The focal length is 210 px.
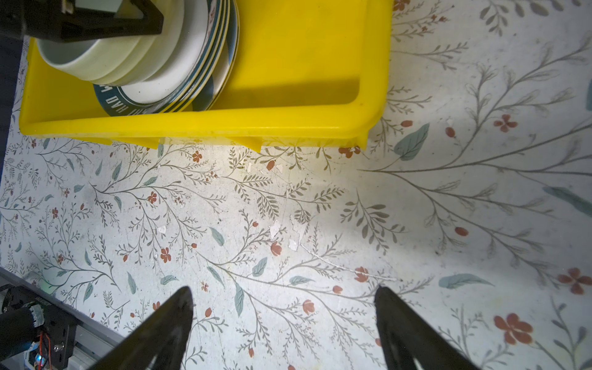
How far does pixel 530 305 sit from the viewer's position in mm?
137

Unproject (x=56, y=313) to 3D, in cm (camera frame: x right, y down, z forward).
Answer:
(-36.4, 19.8, 32.8)

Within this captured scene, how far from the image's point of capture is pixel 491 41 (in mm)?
157

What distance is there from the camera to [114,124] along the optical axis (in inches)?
6.34

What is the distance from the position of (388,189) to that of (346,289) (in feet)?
0.292

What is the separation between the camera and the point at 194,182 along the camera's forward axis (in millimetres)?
253

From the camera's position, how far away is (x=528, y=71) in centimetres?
14.7

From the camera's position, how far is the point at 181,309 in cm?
7.7

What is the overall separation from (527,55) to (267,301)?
28.1cm

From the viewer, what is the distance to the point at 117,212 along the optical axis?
0.996ft

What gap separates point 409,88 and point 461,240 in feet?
0.392

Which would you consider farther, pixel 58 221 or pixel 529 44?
pixel 58 221

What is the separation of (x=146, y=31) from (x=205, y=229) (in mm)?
184

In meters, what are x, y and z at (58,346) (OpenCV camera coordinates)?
(-0.344, 0.236, 0.313)

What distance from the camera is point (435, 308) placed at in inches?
6.14

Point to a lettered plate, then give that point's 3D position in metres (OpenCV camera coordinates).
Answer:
(118,105), at (-0.193, -0.081, 0.240)

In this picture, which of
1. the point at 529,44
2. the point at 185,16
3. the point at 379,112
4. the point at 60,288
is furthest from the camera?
the point at 60,288

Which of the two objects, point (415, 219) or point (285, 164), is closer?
point (415, 219)
